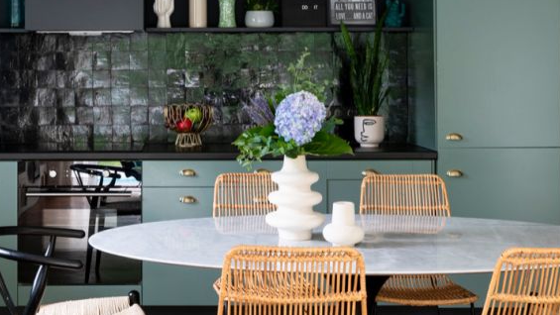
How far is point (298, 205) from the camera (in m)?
3.266
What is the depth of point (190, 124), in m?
5.320
